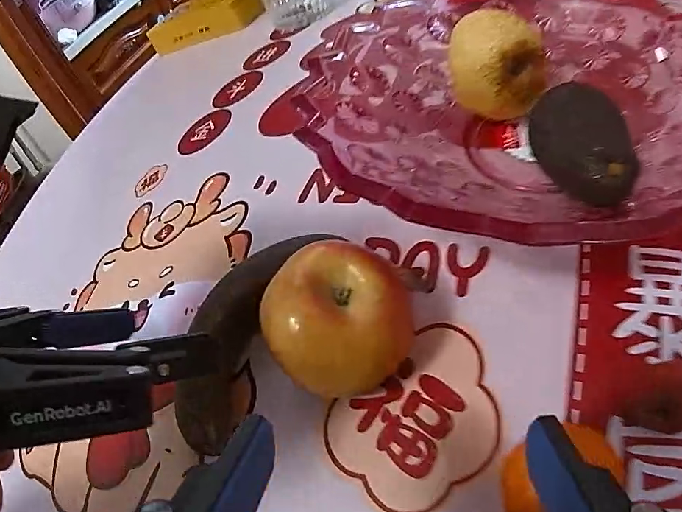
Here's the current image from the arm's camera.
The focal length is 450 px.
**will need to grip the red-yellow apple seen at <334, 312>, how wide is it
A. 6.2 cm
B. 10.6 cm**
A

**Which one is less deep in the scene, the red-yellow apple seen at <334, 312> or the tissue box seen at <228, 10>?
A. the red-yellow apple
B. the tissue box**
A

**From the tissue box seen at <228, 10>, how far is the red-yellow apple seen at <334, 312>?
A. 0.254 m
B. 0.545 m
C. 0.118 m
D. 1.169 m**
B

